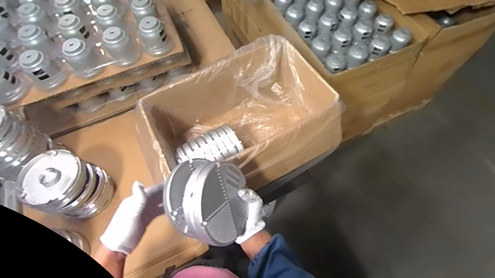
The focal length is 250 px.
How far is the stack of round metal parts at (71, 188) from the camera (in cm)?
64.7
